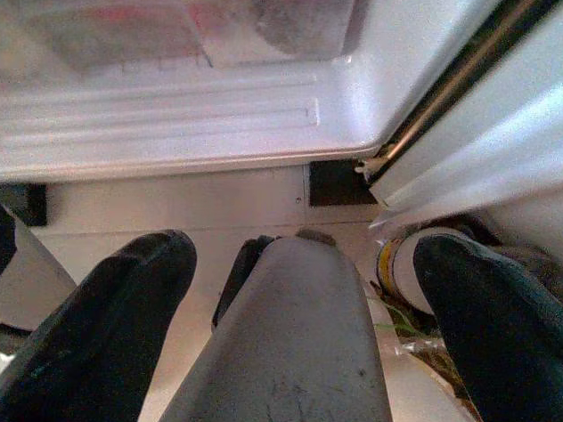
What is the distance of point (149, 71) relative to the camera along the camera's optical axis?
1.538ft

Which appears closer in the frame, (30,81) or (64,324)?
(64,324)

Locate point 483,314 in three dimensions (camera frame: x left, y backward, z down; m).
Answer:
(-0.043, -0.076, 0.022)

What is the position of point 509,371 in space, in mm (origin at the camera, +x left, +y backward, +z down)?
(-43, -69, 31)

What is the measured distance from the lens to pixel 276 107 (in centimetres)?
45.6

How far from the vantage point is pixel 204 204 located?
21.83 inches

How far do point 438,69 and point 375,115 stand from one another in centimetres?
17.0

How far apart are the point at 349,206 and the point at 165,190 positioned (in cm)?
28.4

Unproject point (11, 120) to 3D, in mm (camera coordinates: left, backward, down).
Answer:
(375, -497, -126)

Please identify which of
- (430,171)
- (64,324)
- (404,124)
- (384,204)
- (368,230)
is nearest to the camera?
(64,324)

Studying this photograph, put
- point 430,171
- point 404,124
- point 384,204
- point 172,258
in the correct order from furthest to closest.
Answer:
point 384,204
point 404,124
point 430,171
point 172,258

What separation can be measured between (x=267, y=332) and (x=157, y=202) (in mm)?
501

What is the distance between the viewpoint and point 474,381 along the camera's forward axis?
0.253 ft

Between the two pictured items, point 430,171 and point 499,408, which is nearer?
point 499,408

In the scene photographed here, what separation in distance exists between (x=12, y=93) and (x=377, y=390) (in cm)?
60.3

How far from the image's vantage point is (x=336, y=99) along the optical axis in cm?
44.7

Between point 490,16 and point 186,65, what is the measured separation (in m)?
0.371

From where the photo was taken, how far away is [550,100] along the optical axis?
13.9 centimetres

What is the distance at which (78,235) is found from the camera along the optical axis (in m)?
0.577

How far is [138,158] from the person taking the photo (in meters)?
0.477

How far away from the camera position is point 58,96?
48.8 cm

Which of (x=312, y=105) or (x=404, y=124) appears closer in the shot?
(x=404, y=124)

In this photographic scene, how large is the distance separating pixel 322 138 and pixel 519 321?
40.0 cm
